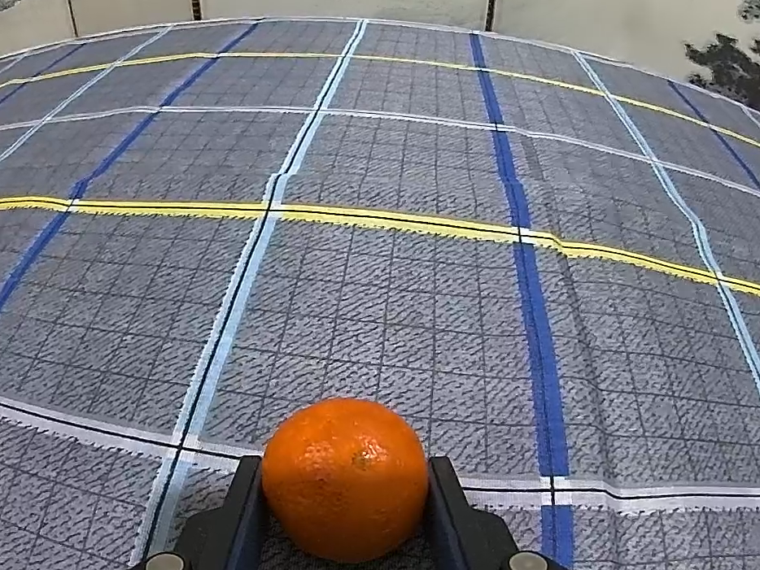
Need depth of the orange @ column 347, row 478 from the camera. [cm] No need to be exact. 10 cm
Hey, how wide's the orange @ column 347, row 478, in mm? 36 mm
